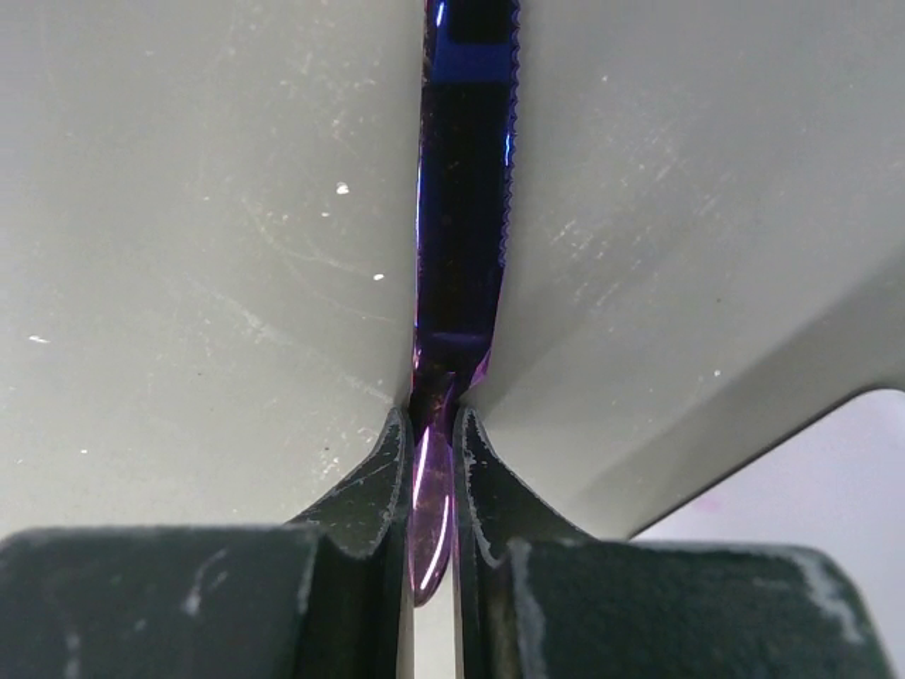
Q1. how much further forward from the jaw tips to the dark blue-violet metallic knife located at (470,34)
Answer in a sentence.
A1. In the gripper's forward direction, the gap from the tips to the dark blue-violet metallic knife located at (470,34) measures 0.024 meters.

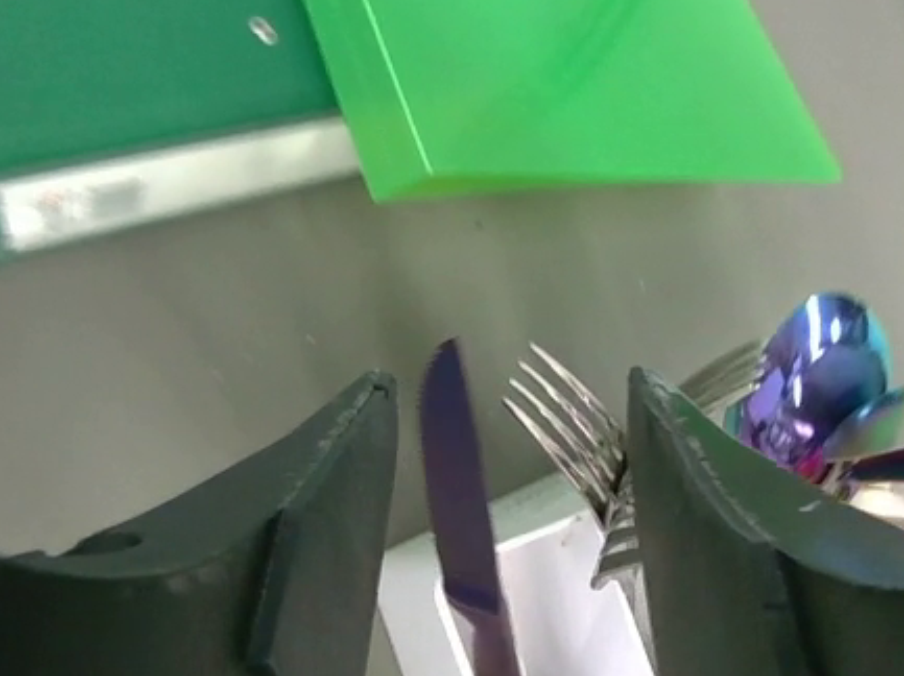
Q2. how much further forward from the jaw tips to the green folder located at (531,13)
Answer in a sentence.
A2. In the gripper's forward direction, the gap from the tips to the green folder located at (531,13) measures 0.191 meters.

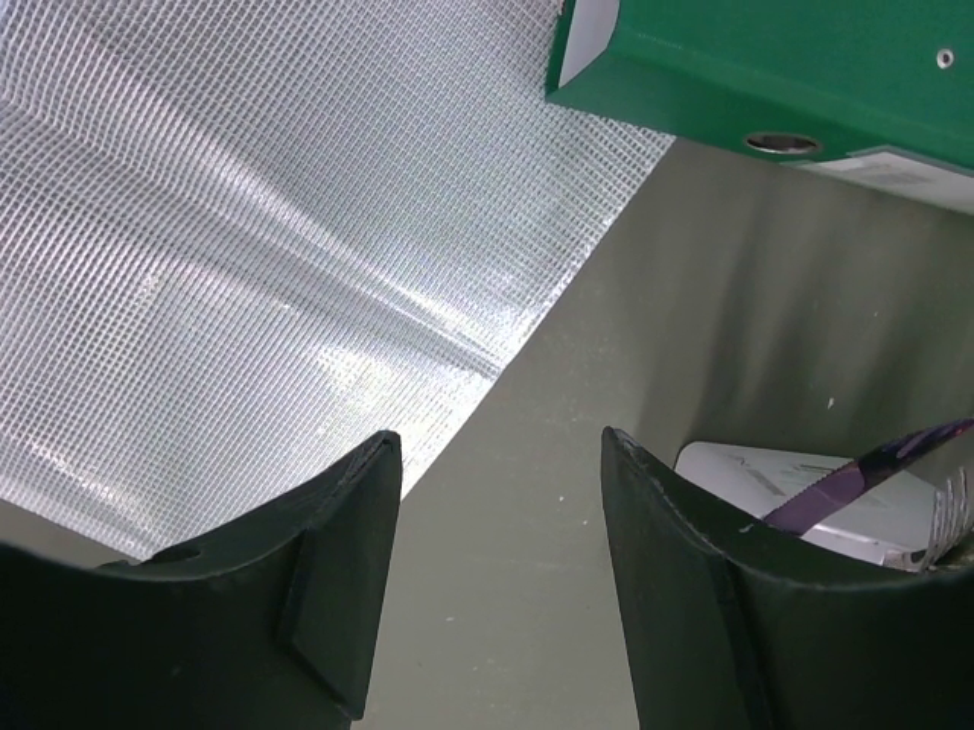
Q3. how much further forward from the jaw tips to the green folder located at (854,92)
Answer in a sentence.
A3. In the gripper's forward direction, the gap from the tips to the green folder located at (854,92) measures 0.109 meters.

